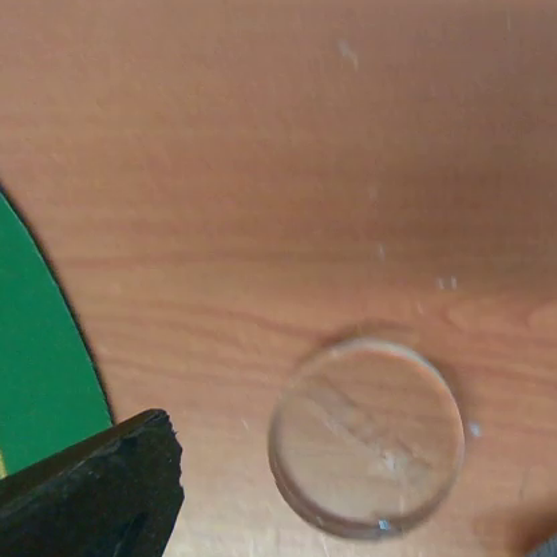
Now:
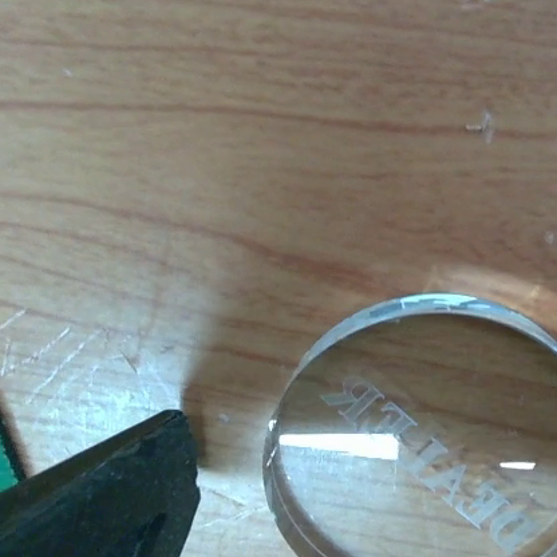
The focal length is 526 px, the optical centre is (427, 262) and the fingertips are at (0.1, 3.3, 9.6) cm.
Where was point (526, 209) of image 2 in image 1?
[405, 293]
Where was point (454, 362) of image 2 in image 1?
[374, 378]
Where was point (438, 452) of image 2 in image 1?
[367, 433]
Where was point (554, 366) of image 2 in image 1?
[431, 380]
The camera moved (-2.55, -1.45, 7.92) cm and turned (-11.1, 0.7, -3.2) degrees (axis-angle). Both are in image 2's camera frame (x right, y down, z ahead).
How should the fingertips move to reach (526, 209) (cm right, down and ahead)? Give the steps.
Same point in image 1: (405, 293)
Lens distortion: small
Corrected for the turn = (405, 293) rotated by (11.1, -0.7, 3.2) degrees = (400, 189)
Disparity in x = 400 − 526 = -126 px
Pixels from centre = 400 − 427 = -27 px
Depth = (focal length × move right − pixels from centre × move ahead) / disparity = (526 × (-2.55) − (-27) × 7.92) / (-126) = (-1341.3 − (-213.84)) / (-126) = -1127.46 / (-126) = 8.9 cm
Right of the camera = (x − centre x) × depth / focal length = (526 − 427) × 8.9 / 526 = 1.7 cm
Down from the camera = (y − centre y) × depth / focal length = (209 − 262) × 8.9 / 526 = -0.9 cm
From the fingertips = (right, down, depth) − fingertips = (1.7, -0.9, 8.9) − (0.1, 3.3, 9.6) = (1.6, -4.2, -0.7) cm
If I closed now, would that point be between the fingertips? no
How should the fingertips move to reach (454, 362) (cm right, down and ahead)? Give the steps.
Same point in image 1: (374, 378)
Lens distortion: small
Corrected for the turn = (374, 378) rotated by (11.1, -0.7, 3.2) degrees = (365, 271)
Disparity in y = 271 − 362 = -91 px
Pixels from centre = 271 − 262 = 9 px
Depth = (focal length × move down − pixels from centre × move ahead) / disparity = (526 × (-1.45) − 9 × 7.92) / (-91) = (-762.7 − 71.28) / (-91) = -833.98 / (-91) = 9.2 cm
Right of the camera = (x − centre x) × depth / focal length = (454 − 427) × 9.2 / 526 = 0.5 cm
Down from the camera = (y − centre y) × depth / focal length = (362 − 262) × 9.2 / 526 = 1.7 cm
From the fingertips = (right, down, depth) − fingertips = (0.5, 1.7, 9.2) − (0.1, 3.3, 9.6) = (0.4, -1.6, -0.4) cm
If I closed now, would that point be between the fingertips? maybe
